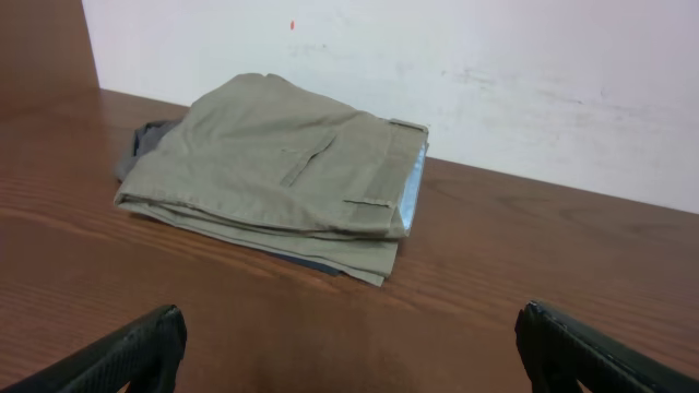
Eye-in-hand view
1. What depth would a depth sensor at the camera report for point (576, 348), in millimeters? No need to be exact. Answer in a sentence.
The camera is 72 mm from point (576, 348).
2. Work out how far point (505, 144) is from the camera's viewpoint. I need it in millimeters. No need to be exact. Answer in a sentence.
I'd estimate 571 mm.
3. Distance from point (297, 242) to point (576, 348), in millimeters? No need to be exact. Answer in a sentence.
It comes to 279 mm.
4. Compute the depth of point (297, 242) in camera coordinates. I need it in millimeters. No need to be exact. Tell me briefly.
Depth: 333 mm.
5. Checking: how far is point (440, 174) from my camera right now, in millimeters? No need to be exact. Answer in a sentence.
Its depth is about 557 mm.
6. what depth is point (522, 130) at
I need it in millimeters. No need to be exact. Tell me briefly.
Close to 555 mm.
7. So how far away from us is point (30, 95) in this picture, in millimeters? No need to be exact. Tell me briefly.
Roughly 532 mm from the viewpoint.
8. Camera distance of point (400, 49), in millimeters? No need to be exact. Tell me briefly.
525 mm, roughly.
